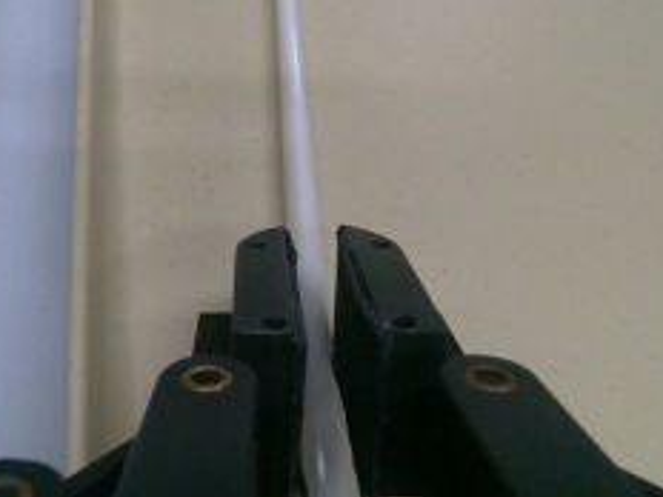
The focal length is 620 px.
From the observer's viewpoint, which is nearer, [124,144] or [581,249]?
[124,144]

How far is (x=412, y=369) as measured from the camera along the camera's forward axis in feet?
0.24

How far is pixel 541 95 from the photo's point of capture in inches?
6.58

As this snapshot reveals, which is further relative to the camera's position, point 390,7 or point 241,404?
point 390,7

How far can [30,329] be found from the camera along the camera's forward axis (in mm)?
102

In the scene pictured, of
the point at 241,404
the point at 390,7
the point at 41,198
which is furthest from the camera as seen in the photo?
the point at 390,7

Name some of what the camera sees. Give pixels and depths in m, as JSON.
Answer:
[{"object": "white chopstick", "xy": [292, 118], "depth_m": 0.137}]

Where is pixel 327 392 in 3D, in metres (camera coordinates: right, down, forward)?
(-0.001, 0.021, 0.093)

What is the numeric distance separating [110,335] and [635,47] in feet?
0.55

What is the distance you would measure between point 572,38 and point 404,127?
0.07m

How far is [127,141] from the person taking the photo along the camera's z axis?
123 mm

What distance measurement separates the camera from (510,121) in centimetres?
15.9

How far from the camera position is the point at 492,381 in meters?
0.07

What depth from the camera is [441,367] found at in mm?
73

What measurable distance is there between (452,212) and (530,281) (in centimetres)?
2.1

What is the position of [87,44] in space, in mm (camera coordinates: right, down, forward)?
(-49, -41, 119)

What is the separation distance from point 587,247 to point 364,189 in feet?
0.17

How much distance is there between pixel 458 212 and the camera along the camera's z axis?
0.14 m
